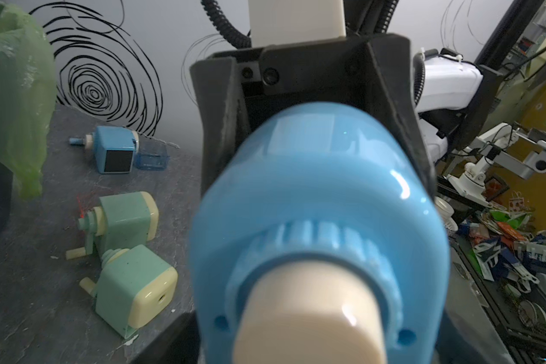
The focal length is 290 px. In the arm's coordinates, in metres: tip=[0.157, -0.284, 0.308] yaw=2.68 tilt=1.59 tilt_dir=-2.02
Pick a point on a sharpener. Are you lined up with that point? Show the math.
Sharpener: pixel (320, 213)
Going straight down, the gripper lands at: (315, 324)
Gap right in the picture: about -0.020 m
Gap up in the picture: about -0.013 m (as if seen from straight overhead; perspective puts the point's pixel above the landing spot)
Picture right, in the arm's axes = (cos(yaw), sin(yaw)) = (cos(2.68), sin(2.68)) = (-0.895, 0.445)
Picture up, in the arm's axes = (-sin(yaw), cos(yaw)) = (-0.445, -0.895)
Move = gap right * picture right + gap up * picture up = -0.020 * (-0.895, 0.445) + (-0.013) * (-0.445, -0.895) = (0.024, 0.003) m
Target = tip + move = (0.157, -0.284) + (0.024, 0.003) = (0.181, -0.281) m
Length of the move = sqrt(0.024^2 + 0.003^2) = 0.024 m
Lined up (within 0.02 m)? 0.024 >= 0.02, so no
